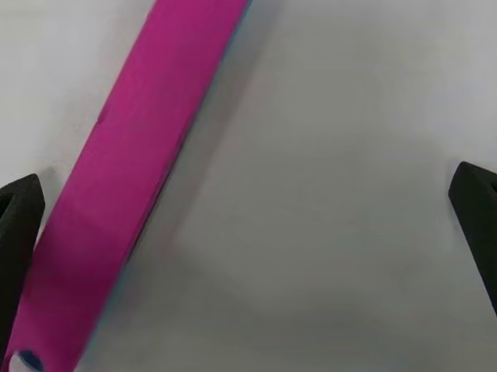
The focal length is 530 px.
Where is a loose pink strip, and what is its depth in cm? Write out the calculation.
Location: (144, 158)
Edges: (88, 138), (167, 176)
Size in the image = sqrt((167 - 88)^2 + (176 - 138)^2) = 88 px
True size: about 2.0 cm
Depth = focal length * true size / size in the image = 530 * 2.0 / 88 = 12.0 cm
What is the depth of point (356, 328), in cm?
12.9
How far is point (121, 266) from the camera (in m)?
0.119
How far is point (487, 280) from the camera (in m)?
0.108
